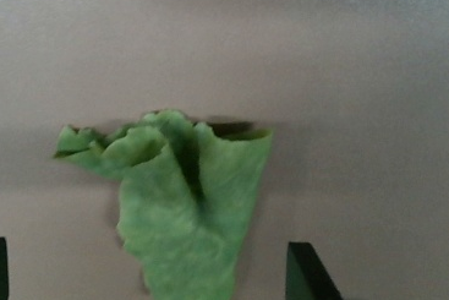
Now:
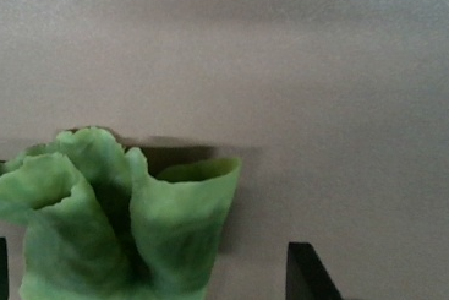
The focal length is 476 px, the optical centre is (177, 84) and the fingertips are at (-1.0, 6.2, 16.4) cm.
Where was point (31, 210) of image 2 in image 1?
[128, 167]
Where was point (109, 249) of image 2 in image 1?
[184, 191]
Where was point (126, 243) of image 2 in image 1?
[194, 189]
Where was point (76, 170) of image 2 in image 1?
[163, 137]
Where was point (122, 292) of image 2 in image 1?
[193, 221]
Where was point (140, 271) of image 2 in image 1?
[205, 206]
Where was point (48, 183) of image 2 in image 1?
[142, 147]
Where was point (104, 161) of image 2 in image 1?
[178, 131]
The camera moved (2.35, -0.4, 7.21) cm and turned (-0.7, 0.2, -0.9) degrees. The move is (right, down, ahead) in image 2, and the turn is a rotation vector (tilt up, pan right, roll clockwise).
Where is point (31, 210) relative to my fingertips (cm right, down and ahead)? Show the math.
In image 1: (128, 167)
Lens distortion: small
Corrected for the turn = (128, 167) rotated by (0.7, -0.2, 0.9) degrees = (125, 160)
Disparity in x = 125 − 31 = 94 px
Pixels from centre = 125 − 177 = -52 px
Depth = (focal length × move right − pixels from centre × move ahead) ÷ disparity = (476 × 2.35 − (-52) × 7.21) ÷ 94 = (1118.6 − (-374.92)) ÷ 94 = 1493.52 ÷ 94 = 15.9 cm
Right of the camera = (x − centre x) × depth ÷ focal length = (31 − 177) × 15.9 ÷ 476 = -4.9 cm
Down from the camera = (y − centre y) × depth ÷ focal length = (210 − 84) × 15.9 ÷ 476 = 4.2 cm
From the fingertips = (right, down, depth) − fingertips = (-4.9, 4.2, 15.9) − (-1.0, 6.2, 16.4) = (-3.9, -2.0, -0.5) cm
Would closing now pinch that exact spot? no
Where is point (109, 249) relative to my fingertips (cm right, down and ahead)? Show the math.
In image 1: (184, 191)
Lens distortion: small
Corrected for the turn = (184, 191) rotated by (0.7, -0.2, 0.9) degrees = (181, 185)
Disparity in x = 181 − 109 = 72 px
Pixels from centre = 181 − 177 = 4 px
Depth = (focal length × move right − pixels from centre × move ahead) ÷ disparity = (476 × 2.35 − 4 × 7.21) ÷ 72 = (1118.6 − 28.84) ÷ 72 = 1089.76 ÷ 72 = 15.1 cm
Right of the camera = (x − centre x) × depth ÷ focal length = (109 − 177) × 15.1 ÷ 476 = -2.2 cm
Down from the camera = (y − centre y) × depth ÷ focal length = (249 − 84) × 15.1 ÷ 476 = 5.2 cm
From the fingertips = (right, down, depth) − fingertips = (-2.2, 5.2, 15.1) − (-1.0, 6.2, 16.4) = (-1.2, -1.0, -1.3) cm
Would closing now pinch that exact spot? maybe
